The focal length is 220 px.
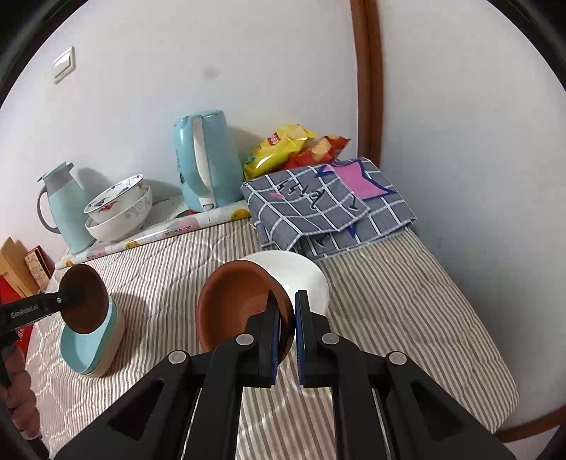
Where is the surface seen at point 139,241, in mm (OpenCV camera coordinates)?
(-308, 0, 375)

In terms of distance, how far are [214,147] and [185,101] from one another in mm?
192

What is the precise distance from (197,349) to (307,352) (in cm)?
21.8

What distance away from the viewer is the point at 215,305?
11.7 centimetres

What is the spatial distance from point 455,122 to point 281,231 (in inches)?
15.10

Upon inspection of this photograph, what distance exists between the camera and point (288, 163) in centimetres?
45.6

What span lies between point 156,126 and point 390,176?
2.091 feet

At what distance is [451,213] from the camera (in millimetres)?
360

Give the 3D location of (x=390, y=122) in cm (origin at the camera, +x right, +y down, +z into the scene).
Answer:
(26.8, -31.1, 46.1)

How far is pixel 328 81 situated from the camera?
0.45 meters

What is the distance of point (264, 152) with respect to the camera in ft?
1.49

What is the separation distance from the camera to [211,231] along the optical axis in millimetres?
398

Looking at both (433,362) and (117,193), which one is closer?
(433,362)

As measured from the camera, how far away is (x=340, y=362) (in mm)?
62

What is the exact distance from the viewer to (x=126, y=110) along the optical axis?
0.35 metres

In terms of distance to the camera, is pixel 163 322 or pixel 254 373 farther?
pixel 163 322

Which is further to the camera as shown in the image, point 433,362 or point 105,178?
point 105,178
